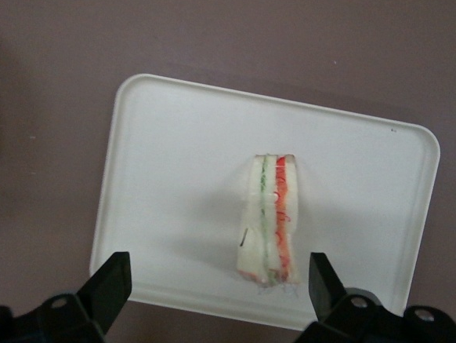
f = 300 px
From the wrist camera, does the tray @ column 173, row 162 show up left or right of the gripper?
Going by the photo, left.
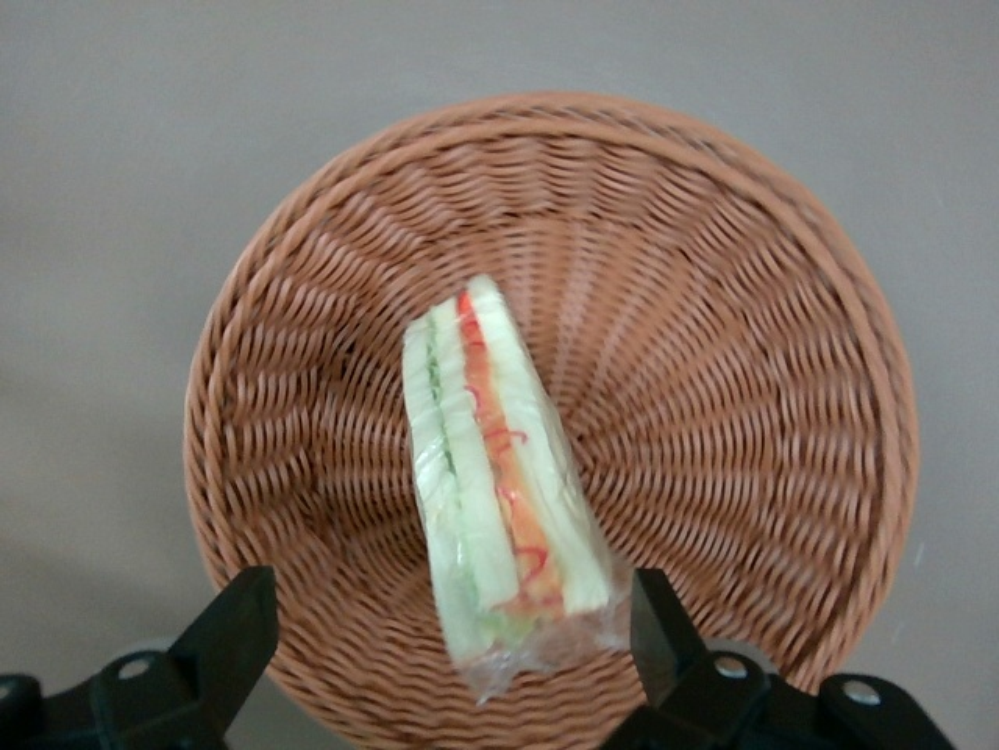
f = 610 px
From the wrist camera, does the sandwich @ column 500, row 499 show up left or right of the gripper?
Going by the photo, right.
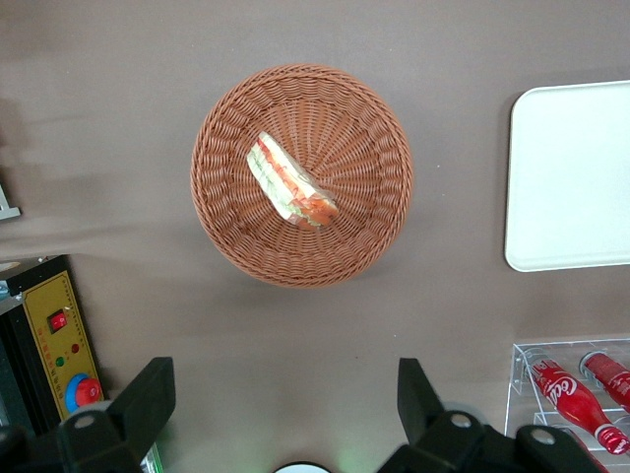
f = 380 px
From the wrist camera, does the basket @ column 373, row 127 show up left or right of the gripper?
Going by the photo, right.
